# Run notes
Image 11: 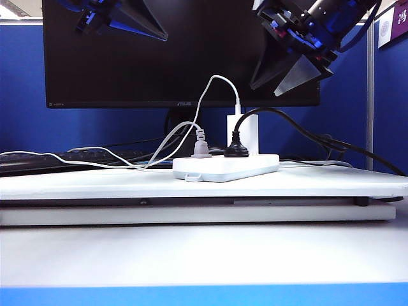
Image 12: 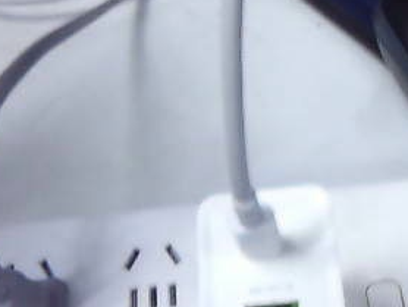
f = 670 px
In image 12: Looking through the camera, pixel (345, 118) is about 28 cm away.
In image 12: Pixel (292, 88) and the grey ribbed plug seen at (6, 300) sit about 15 cm from each other.
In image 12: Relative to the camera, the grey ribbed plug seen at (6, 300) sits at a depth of 20 cm.
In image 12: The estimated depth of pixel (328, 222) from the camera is 15 cm.
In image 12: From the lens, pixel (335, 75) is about 29 cm away.
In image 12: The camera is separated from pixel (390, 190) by 23 cm.
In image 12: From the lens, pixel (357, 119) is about 28 cm away.
